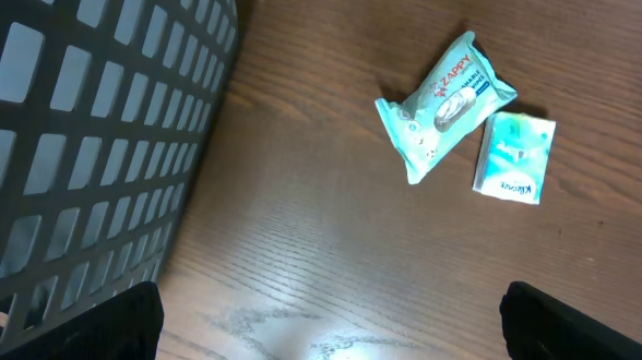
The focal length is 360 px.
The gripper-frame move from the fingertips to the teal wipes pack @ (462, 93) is one hundred twelve millimetres right, five millimetres up and two hundred twenty-seven millimetres forward.
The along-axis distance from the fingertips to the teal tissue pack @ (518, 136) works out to two hundred seventeen millimetres.
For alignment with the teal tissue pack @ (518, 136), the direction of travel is right.
